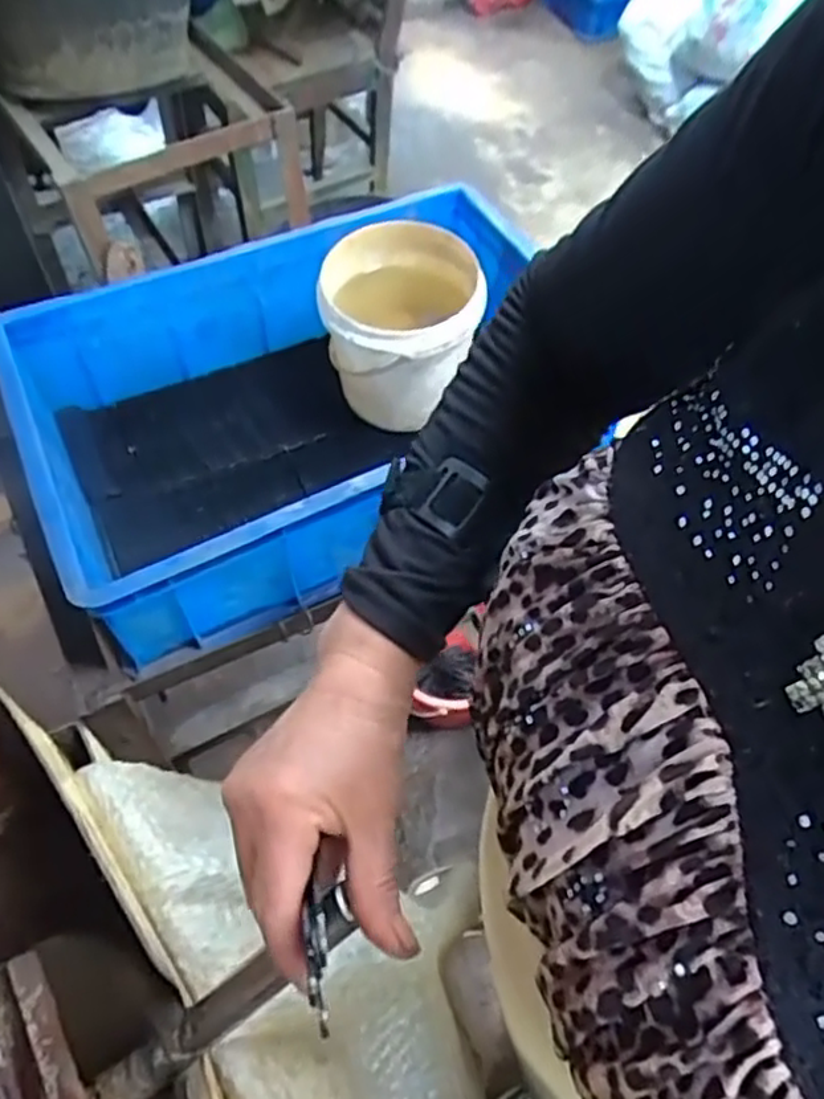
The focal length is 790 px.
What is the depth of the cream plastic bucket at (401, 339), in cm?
82.9
